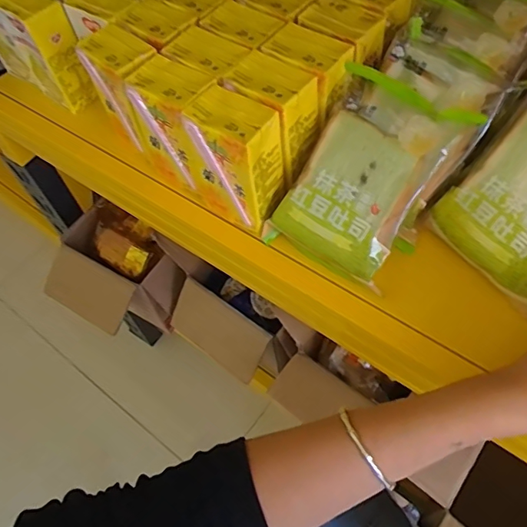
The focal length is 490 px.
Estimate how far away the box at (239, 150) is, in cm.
38.9
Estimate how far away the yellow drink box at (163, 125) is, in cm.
41.7
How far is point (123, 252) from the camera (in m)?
0.697
